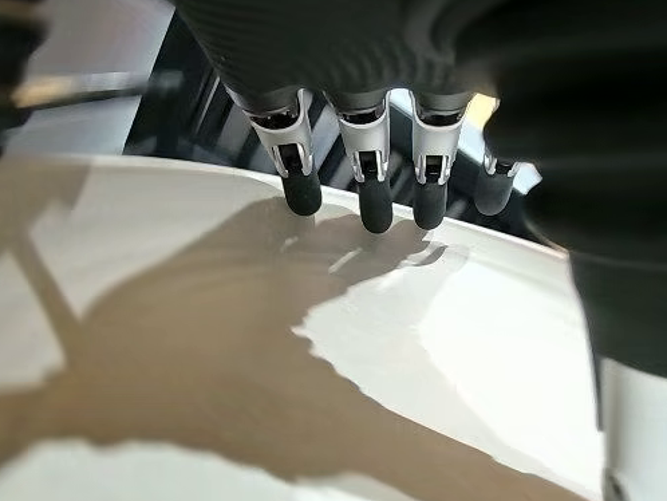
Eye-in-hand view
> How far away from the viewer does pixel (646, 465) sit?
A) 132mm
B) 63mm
B
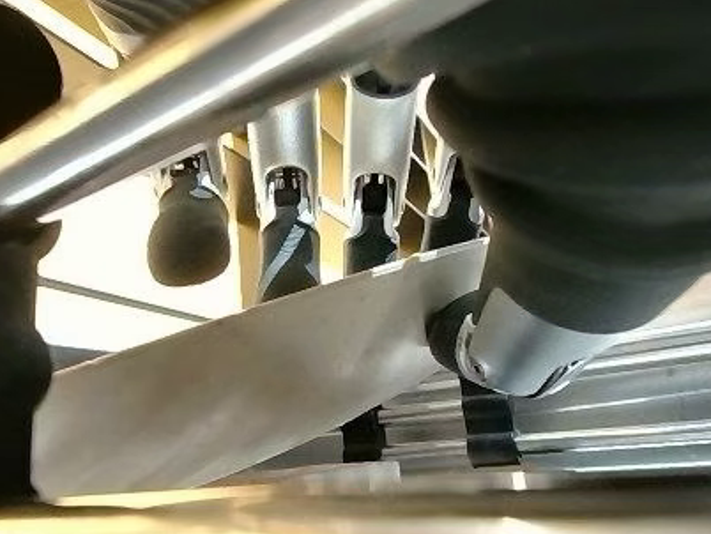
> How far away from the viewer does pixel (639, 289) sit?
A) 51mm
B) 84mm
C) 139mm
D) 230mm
B
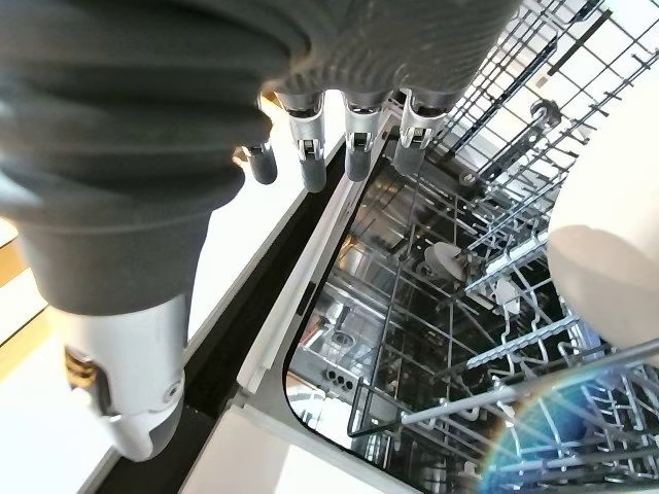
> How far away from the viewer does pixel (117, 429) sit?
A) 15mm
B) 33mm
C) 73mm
C
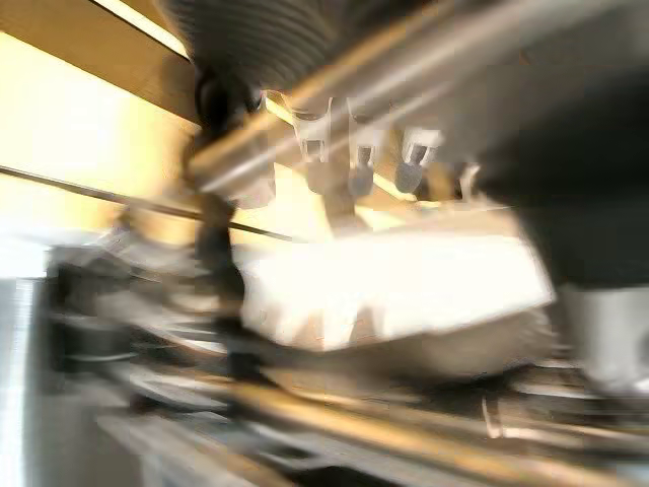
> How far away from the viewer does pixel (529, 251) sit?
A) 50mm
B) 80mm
B
